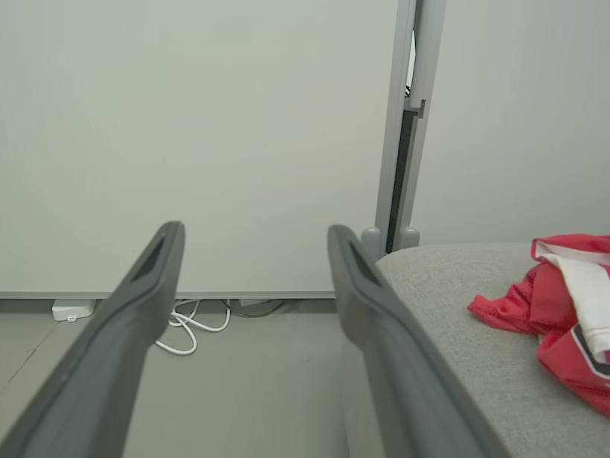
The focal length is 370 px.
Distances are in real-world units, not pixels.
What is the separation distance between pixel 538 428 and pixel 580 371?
0.157 ft

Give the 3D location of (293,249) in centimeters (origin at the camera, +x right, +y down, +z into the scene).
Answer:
(-2.9, 4.6, 80.6)

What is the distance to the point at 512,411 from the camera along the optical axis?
0.911 ft

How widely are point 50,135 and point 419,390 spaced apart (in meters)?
0.807

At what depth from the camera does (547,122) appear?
0.717 m

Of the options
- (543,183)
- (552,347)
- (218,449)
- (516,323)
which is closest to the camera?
(552,347)

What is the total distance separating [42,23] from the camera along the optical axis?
56.0 centimetres

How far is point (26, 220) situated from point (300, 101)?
640 mm

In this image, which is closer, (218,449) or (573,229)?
(218,449)

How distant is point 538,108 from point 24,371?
1.133 m

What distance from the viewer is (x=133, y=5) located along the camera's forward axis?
56.5 centimetres

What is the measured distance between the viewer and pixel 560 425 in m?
0.263

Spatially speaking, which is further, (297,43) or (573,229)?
(573,229)

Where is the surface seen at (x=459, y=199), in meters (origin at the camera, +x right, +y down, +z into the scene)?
(0.310, -0.061, 0.780)

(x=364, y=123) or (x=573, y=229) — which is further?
(x=573, y=229)

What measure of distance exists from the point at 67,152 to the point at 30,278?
0.349 m

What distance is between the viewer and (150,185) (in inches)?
27.95

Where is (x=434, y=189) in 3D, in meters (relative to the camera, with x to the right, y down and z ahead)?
(0.257, -0.080, 0.767)

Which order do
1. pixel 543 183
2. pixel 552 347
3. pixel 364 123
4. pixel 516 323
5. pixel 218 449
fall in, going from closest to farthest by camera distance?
1. pixel 552 347
2. pixel 516 323
3. pixel 218 449
4. pixel 364 123
5. pixel 543 183

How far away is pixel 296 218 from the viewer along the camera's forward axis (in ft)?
2.534

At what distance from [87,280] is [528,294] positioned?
2.761ft

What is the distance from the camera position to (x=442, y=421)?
6.0cm

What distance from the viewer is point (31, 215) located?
0.717m
